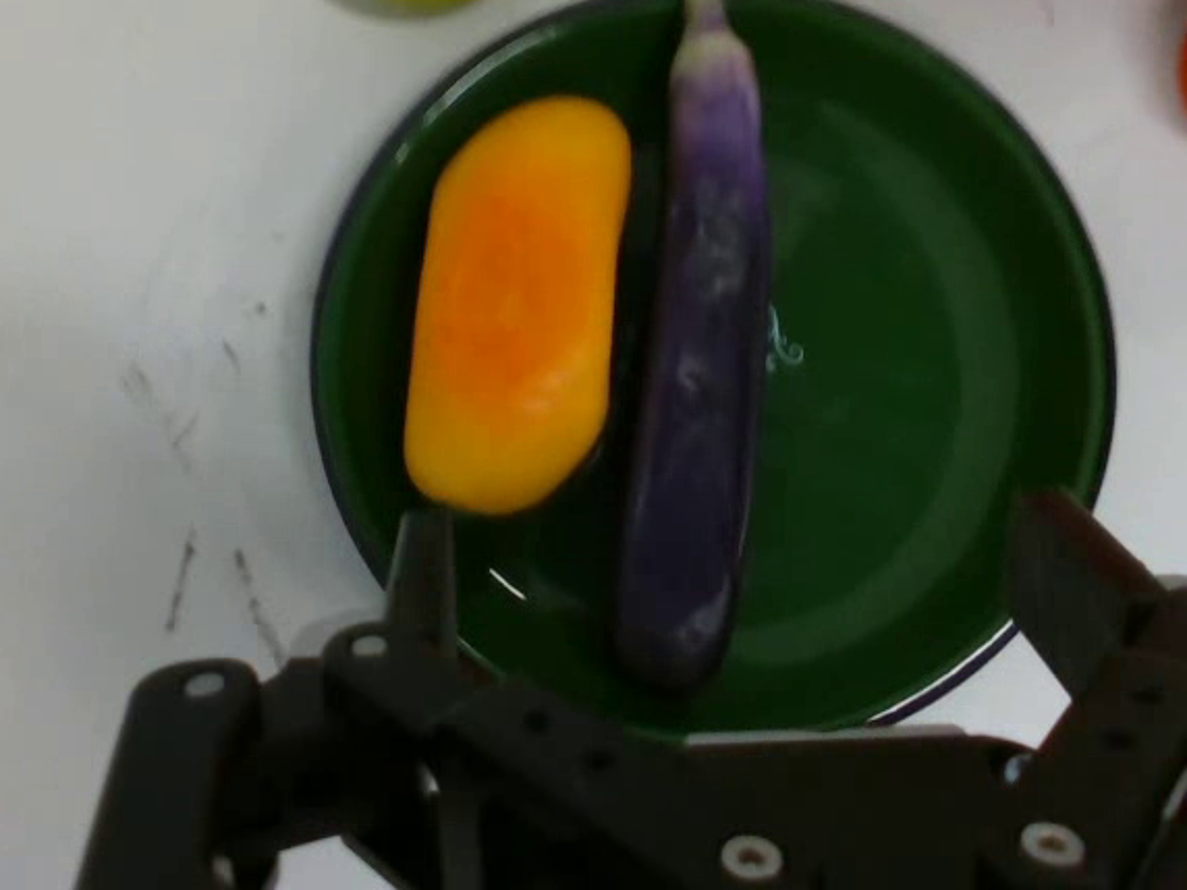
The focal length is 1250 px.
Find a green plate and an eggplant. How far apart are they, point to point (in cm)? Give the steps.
Green plate: pixel (939, 415), depth ≈ 36.7 cm
Eggplant: pixel (700, 353), depth ≈ 33.5 cm
Difference across the image ≈ 7.6 cm
Depth difference = 36.7 − 33.5 = 3.2 cm
Straight-line distance = √(difference across the image² + depth difference²) = √(7.6² + 3.2²) = 8.2 cm
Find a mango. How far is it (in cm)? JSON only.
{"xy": [517, 301], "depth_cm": 33.4}
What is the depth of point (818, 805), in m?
0.108
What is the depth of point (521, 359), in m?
0.332
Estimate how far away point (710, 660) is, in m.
0.332
